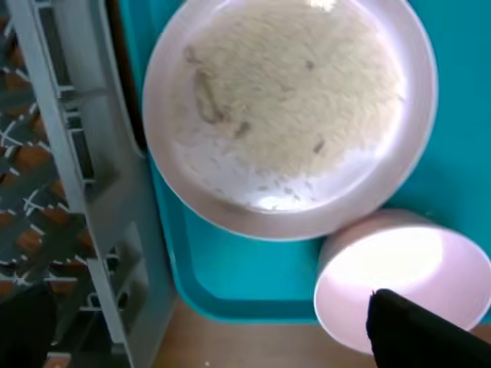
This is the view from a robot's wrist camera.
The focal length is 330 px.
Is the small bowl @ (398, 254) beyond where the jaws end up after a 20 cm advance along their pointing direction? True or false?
false
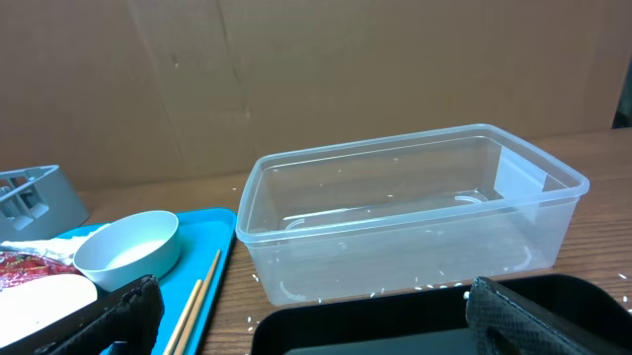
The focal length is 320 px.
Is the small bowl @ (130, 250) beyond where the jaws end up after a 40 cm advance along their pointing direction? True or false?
false
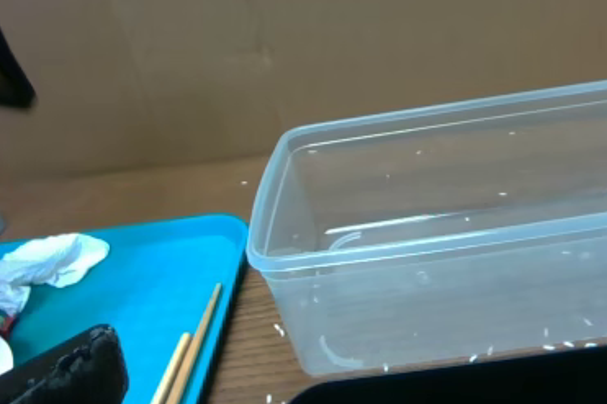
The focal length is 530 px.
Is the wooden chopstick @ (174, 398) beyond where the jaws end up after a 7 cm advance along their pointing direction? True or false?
true
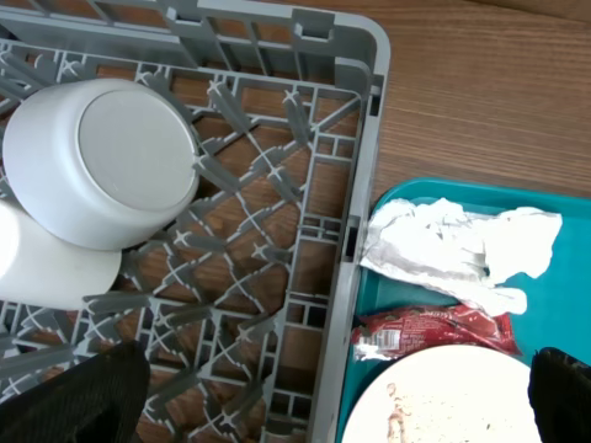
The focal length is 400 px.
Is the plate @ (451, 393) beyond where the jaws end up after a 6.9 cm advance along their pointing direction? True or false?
true
